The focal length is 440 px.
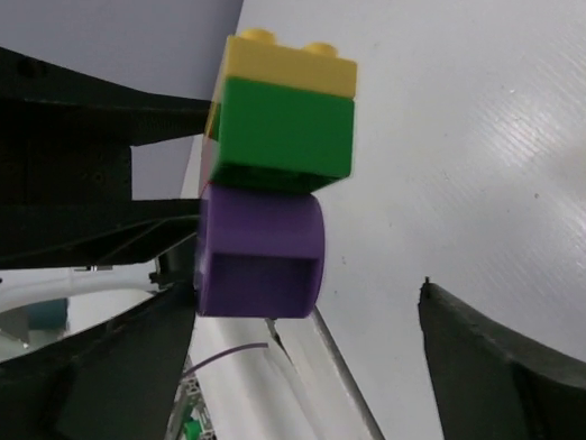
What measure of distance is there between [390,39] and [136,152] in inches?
21.75

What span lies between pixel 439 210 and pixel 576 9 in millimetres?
160

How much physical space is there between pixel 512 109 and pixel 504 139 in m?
0.020

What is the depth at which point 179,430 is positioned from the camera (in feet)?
3.525

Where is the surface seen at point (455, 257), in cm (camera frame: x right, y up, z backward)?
(12.7, -3.0, -33.7)

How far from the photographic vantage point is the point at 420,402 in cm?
38.0

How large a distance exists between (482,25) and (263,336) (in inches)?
20.16

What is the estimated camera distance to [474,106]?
1.032ft

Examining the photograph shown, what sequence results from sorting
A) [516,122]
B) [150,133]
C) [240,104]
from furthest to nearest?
[516,122]
[150,133]
[240,104]

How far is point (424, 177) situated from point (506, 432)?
0.305 metres

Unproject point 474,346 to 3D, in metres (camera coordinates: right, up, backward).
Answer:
(0.038, -0.026, -0.089)

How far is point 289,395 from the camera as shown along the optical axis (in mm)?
614

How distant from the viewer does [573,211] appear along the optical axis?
0.843 ft

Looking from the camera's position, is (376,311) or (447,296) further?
(376,311)

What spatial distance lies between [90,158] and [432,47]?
26.8cm

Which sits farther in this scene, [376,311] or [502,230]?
[376,311]

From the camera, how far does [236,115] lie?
10.1 centimetres

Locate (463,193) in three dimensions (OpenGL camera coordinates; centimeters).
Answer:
(12.9, 2.0, -32.7)

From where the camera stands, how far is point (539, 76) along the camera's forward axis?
0.890ft

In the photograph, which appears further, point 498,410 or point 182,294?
point 182,294

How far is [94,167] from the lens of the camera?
0.206 metres

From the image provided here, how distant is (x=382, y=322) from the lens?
41.8 centimetres

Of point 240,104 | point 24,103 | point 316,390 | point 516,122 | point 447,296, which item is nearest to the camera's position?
point 240,104
